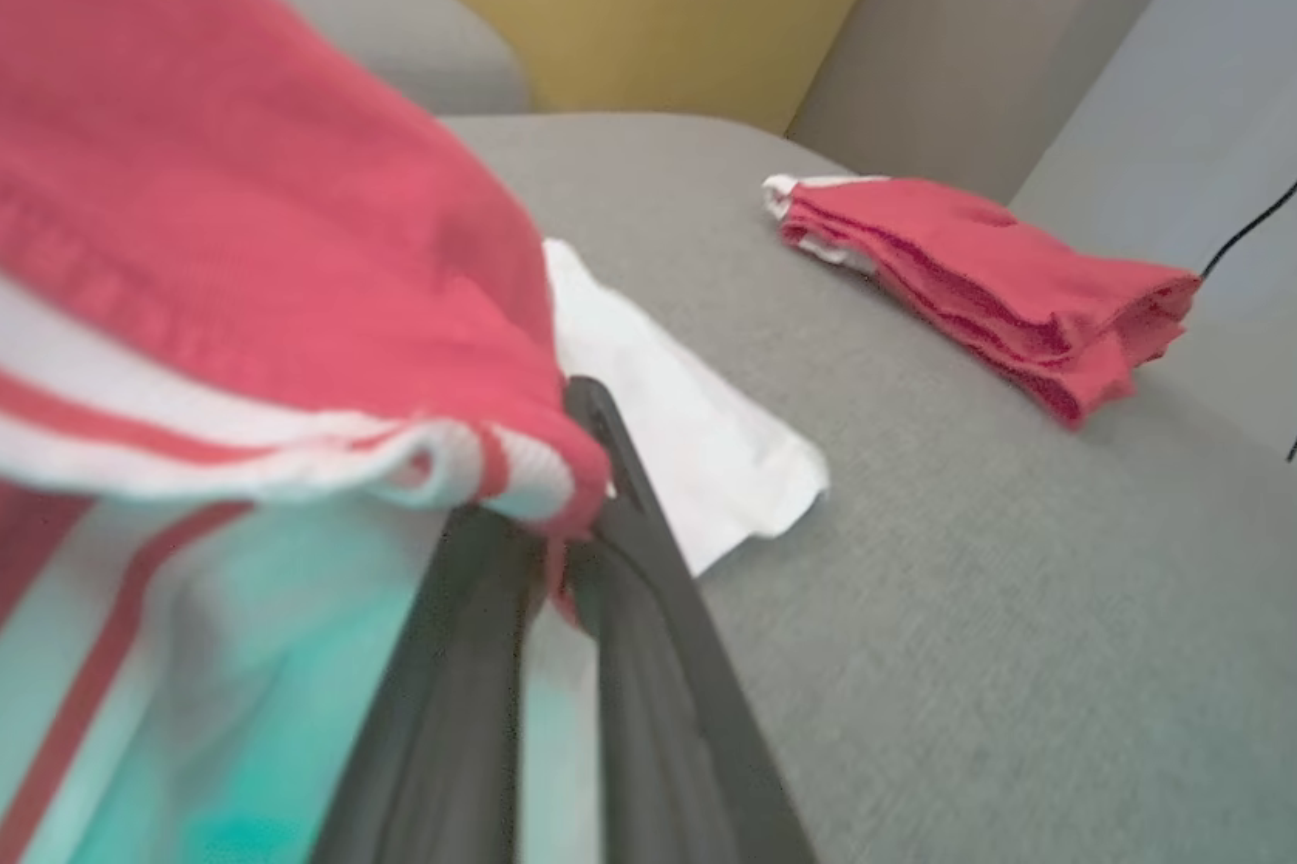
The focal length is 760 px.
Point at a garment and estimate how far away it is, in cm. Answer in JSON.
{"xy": [1055, 312], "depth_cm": 29.2}
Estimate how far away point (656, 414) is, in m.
0.20
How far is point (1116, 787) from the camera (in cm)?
17.2
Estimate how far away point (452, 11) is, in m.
0.62
